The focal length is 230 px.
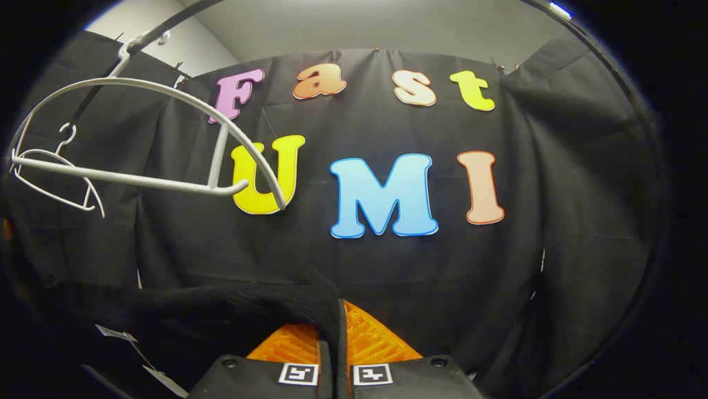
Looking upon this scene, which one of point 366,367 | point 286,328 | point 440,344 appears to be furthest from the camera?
point 440,344

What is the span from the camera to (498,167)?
0.723 meters

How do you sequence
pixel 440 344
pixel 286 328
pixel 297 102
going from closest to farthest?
pixel 286 328, pixel 440 344, pixel 297 102

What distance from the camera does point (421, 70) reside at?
0.843 m

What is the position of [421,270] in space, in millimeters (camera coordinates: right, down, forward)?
(224, 258, 670)

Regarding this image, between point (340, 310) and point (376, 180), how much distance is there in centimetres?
64.4

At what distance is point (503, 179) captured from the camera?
714 mm

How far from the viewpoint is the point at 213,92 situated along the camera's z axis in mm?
854

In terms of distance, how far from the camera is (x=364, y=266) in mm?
673

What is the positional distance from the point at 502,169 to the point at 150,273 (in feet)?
4.854

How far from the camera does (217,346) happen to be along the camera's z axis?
0.396 feet

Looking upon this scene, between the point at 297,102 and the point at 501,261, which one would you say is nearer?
the point at 501,261

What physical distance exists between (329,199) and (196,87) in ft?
3.513

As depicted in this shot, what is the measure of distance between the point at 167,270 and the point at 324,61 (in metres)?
1.248

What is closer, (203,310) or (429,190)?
(203,310)

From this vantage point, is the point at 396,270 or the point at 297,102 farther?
the point at 297,102

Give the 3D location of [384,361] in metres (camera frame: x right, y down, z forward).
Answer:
(0.015, 0.075, 0.069)

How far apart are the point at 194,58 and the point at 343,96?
1889 millimetres

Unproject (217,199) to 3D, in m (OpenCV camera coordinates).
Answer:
(-0.483, -0.005, 0.690)

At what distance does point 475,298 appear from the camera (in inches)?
25.61

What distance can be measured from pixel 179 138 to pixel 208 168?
30.5 cm

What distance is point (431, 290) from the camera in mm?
656

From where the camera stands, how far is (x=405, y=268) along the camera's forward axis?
0.672 m
